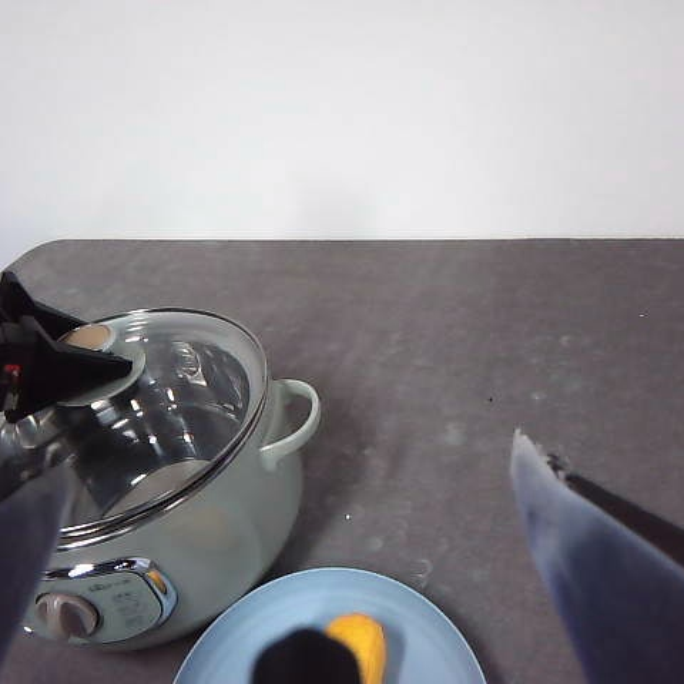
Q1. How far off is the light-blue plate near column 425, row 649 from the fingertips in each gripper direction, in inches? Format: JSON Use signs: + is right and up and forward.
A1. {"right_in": 3.3, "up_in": -10.4, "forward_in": 7.9}

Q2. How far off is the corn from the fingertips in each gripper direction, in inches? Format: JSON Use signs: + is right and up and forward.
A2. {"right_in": 1.5, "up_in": -9.4, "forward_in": 7.6}

